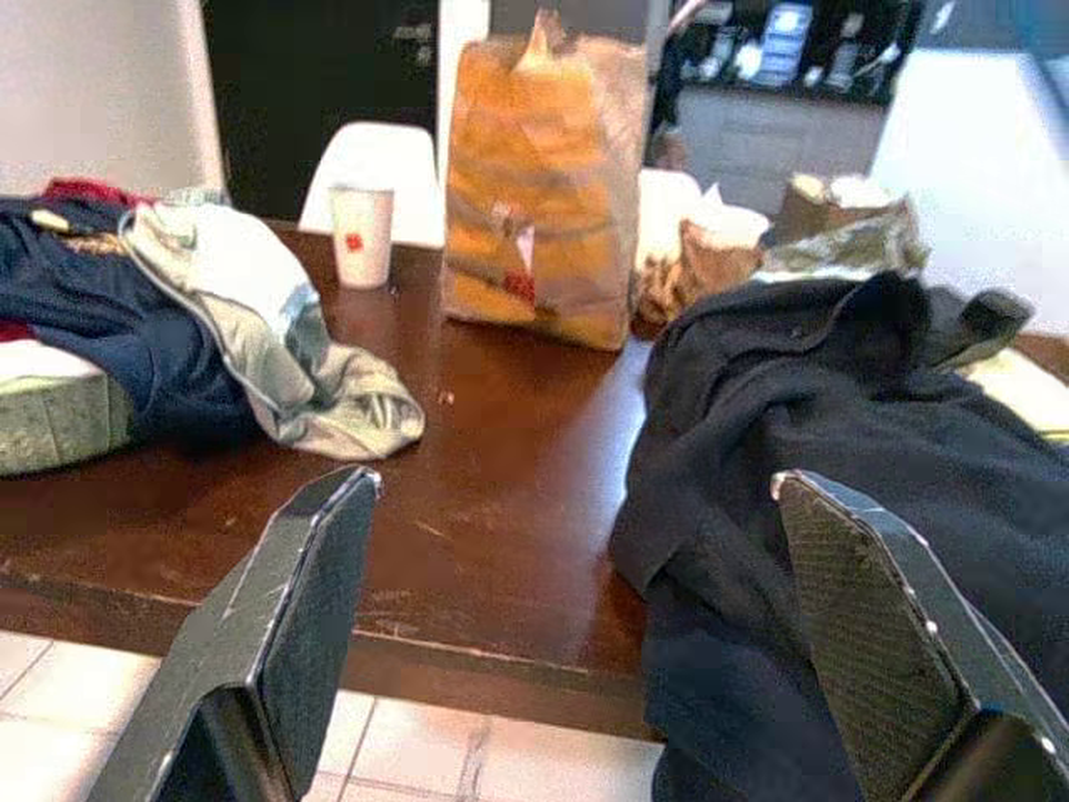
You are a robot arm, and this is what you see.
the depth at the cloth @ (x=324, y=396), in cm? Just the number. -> 47.0
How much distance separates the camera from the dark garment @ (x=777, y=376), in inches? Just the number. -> 14.2
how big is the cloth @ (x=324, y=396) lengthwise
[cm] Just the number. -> 22.3
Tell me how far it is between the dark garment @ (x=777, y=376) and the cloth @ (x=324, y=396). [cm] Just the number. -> 29.5
